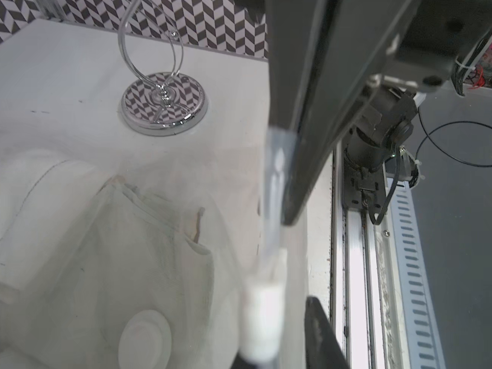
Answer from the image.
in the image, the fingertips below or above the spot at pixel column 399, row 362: Above
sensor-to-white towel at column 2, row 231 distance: 29 centimeters
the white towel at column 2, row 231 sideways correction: Left by 31 centimeters
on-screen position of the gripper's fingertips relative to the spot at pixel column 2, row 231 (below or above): Below
